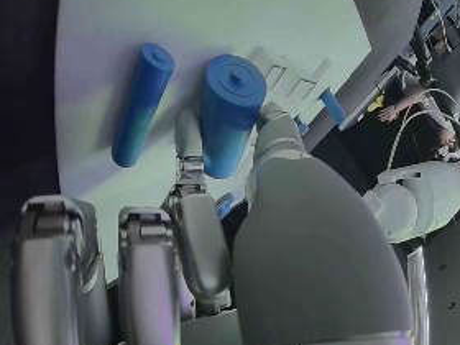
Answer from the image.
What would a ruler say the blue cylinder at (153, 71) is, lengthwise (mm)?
~48 millimetres

